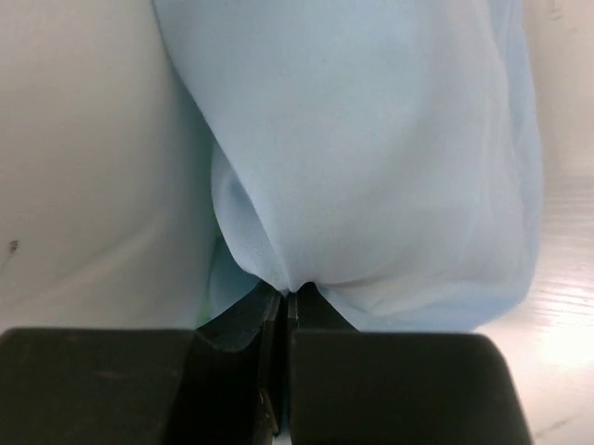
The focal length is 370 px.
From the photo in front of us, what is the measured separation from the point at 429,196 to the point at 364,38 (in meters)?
0.08

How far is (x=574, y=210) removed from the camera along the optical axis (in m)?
0.21

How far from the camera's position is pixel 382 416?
2.9 centimetres

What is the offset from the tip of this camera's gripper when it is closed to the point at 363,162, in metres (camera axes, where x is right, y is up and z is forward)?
(0.032, 0.045, 0.017)

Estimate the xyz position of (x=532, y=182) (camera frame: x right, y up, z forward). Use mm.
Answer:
(131, 22, 208)

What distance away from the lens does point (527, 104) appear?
0.20 meters

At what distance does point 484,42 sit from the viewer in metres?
0.18

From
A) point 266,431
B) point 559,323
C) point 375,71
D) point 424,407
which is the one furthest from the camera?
point 559,323

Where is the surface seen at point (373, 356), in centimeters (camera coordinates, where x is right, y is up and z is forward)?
(0.6, -1.2, 3.2)

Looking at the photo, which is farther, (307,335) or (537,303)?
(537,303)

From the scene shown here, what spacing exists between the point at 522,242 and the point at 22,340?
0.779ft

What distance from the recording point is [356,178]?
165 millimetres

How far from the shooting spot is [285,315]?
93 millimetres

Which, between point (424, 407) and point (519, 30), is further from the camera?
point (519, 30)

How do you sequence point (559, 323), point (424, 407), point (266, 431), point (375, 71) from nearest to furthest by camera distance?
point (424, 407) → point (266, 431) → point (375, 71) → point (559, 323)

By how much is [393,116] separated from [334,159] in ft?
0.12

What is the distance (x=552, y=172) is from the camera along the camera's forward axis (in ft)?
0.70

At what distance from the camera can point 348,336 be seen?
0.03m

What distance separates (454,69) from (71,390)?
0.19 m

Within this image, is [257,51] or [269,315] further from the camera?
[257,51]

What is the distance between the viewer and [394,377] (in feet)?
0.10

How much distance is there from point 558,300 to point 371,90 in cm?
17.8

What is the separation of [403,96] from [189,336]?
0.531 feet

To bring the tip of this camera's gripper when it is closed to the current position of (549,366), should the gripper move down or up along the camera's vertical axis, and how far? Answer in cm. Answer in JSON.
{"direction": "down", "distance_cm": 7.7}

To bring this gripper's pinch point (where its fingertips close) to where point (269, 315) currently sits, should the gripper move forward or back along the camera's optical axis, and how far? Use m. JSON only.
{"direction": "back", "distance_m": 0.063}

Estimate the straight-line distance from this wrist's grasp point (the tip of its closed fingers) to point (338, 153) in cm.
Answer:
5.6

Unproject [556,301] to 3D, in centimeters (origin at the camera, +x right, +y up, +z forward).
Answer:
(15.7, -5.1, 22.5)
